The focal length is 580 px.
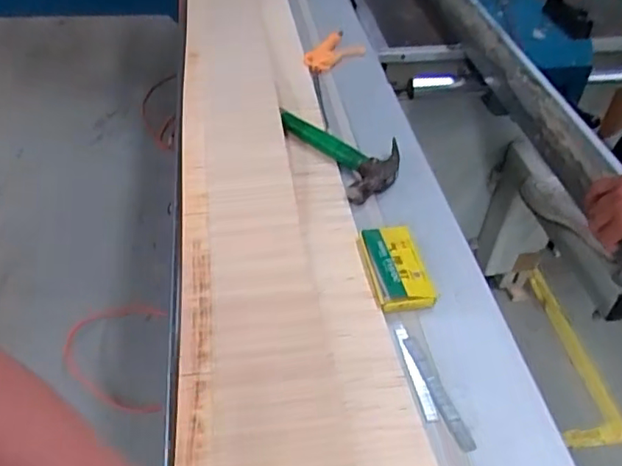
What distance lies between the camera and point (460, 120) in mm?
1296

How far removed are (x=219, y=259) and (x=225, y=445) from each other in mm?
259

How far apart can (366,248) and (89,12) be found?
2.378 meters

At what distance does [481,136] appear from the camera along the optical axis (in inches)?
54.04

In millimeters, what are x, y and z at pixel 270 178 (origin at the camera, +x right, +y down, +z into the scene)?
(-59, -78, 832)

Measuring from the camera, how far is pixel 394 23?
126.4 cm

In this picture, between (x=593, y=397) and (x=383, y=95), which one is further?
(x=593, y=397)

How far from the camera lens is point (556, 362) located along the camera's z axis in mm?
1756

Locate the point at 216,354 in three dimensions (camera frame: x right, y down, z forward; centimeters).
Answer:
(-10.2, 13.1, 61.5)

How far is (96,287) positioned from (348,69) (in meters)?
1.591

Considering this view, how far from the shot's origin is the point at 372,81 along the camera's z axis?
109.8 cm

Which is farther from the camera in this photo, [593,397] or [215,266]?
[593,397]

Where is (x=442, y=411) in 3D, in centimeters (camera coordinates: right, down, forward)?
(13.4, 18.2, 59.7)

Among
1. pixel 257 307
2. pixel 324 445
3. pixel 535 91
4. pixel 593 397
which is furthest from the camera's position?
pixel 593 397

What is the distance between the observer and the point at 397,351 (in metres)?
0.641

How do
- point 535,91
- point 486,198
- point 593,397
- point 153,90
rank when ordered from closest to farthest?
1. point 535,91
2. point 486,198
3. point 593,397
4. point 153,90

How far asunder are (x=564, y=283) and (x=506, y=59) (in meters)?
1.035

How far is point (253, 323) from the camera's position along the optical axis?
2.121 ft

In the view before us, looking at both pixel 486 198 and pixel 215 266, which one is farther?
pixel 486 198

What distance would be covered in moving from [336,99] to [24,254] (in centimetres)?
168.2

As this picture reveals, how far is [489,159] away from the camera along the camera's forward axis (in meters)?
1.466

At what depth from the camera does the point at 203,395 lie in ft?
1.898

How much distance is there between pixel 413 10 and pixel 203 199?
71.3 centimetres
